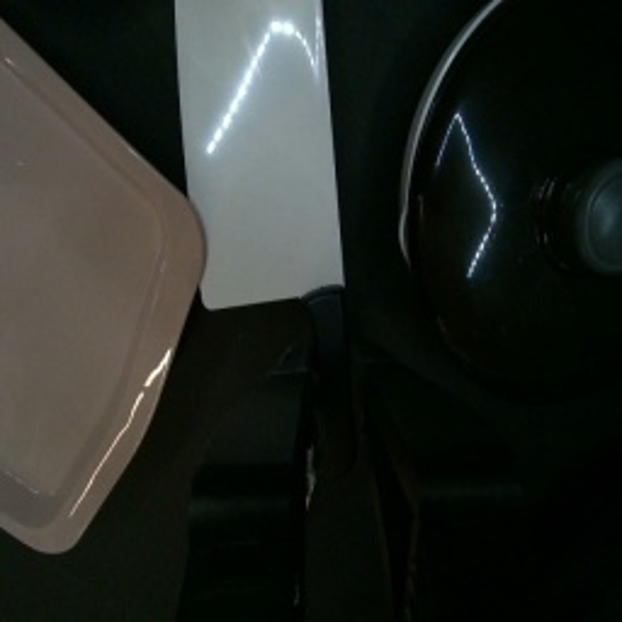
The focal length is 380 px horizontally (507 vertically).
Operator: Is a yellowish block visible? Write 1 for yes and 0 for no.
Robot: 0
Operator: Range to the pink tray located at (71, 319)? Roughly is fine.
Robot: Roughly 186 millimeters.
Operator: How much greater is the camera distance to the point at (10, 404) than to the point at (27, 100)? Roughly is fine.
Robot: Around 33 millimeters deeper.
